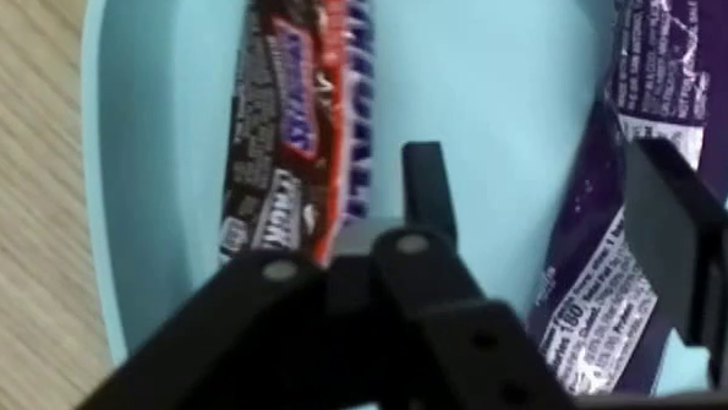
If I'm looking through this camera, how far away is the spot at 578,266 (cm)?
approx. 22.4 cm
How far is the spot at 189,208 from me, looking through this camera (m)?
approx. 0.226 m
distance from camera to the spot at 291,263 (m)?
approx. 0.123 m
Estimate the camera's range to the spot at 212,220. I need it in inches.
approx. 9.0 in
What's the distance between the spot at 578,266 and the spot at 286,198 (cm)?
approx. 7.4 cm
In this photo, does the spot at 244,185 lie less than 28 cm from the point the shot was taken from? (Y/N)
Y
